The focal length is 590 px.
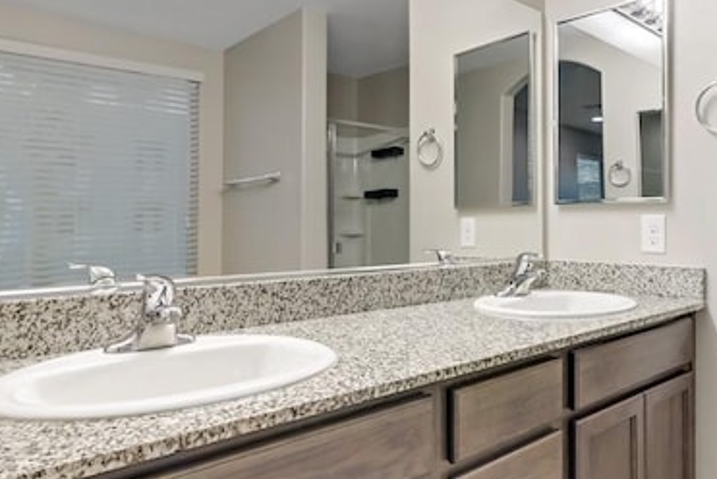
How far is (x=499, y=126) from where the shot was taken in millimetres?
2041

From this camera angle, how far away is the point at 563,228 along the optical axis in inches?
80.8

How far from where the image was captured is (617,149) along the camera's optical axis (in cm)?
188

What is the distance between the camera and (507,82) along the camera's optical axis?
2.07 meters

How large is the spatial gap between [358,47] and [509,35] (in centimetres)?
70

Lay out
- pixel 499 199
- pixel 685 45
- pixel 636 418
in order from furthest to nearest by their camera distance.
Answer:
pixel 499 199
pixel 685 45
pixel 636 418

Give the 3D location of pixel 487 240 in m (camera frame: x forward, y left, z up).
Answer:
(2.00, -0.46, 0.00)

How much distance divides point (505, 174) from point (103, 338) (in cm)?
138

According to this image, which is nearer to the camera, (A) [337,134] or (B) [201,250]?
(B) [201,250]

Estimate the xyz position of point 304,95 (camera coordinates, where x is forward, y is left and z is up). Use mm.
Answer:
(1546, 132, 374)

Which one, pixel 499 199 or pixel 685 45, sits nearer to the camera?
pixel 685 45

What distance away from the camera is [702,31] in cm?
164

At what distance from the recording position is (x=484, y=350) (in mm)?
1101

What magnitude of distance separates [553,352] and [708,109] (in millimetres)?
988

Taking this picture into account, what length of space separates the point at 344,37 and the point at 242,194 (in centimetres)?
55

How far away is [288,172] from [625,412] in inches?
40.2

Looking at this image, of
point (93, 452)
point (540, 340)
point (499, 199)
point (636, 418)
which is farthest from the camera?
point (499, 199)

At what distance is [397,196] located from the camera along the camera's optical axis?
177 centimetres

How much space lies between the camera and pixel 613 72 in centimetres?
188

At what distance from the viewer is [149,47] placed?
1.31m

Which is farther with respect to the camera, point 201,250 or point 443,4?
point 443,4

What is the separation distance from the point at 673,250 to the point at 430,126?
2.82 ft

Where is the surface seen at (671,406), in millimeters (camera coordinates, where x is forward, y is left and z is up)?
(1564, -882, -471)
